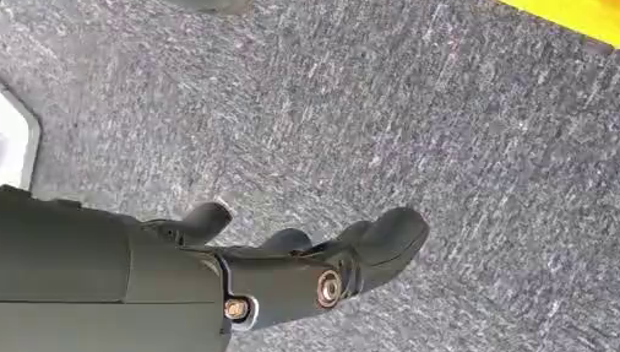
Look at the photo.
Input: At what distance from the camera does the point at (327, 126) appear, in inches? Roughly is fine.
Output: 30 inches
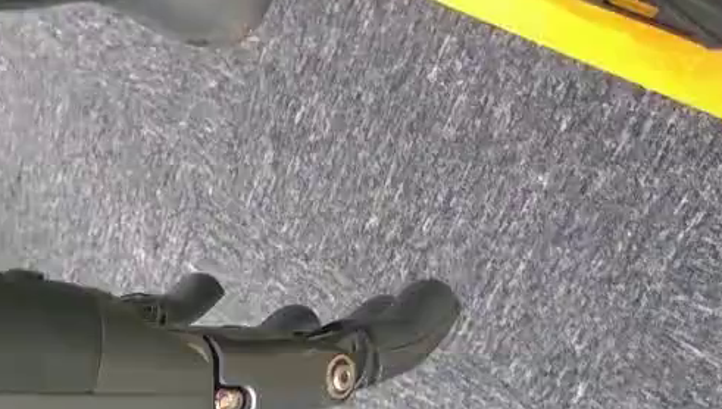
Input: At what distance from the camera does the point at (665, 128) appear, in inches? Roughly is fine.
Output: 23 inches
